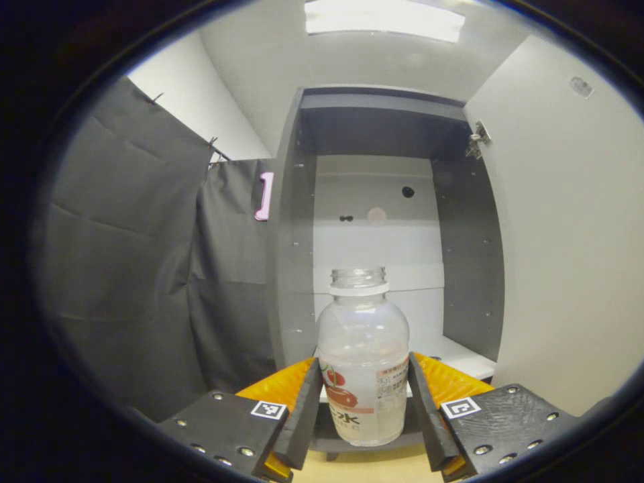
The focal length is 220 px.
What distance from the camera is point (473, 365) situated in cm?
27.6

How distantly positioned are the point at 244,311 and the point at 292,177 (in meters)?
0.767

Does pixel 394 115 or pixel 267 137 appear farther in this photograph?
pixel 267 137

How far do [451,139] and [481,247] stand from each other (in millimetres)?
325

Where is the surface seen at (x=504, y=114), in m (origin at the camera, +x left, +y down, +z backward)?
(-0.293, -0.255, -0.196)

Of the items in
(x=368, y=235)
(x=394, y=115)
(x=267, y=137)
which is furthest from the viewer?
(x=267, y=137)

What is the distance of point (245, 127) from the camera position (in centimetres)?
213.2

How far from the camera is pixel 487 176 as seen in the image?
0.299 metres

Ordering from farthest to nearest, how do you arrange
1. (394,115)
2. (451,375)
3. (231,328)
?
(231,328) → (394,115) → (451,375)

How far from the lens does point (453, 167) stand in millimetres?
433

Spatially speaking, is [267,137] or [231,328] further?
[267,137]

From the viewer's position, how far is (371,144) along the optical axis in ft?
1.751

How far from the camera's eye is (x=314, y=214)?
1.984ft

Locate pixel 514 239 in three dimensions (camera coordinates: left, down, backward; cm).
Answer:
(-29.7, -0.6, -23.3)

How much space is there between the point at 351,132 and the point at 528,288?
1.733 feet

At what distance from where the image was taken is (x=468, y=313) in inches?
14.82

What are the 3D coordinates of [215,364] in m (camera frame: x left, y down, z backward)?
(0.544, 0.647, -0.769)

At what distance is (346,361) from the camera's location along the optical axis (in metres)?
0.104

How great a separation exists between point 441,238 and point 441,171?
0.223 m

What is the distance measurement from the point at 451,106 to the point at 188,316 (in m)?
1.297

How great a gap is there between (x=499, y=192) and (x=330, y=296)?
0.482 meters

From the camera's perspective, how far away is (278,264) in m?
0.275

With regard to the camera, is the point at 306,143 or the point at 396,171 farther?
the point at 396,171
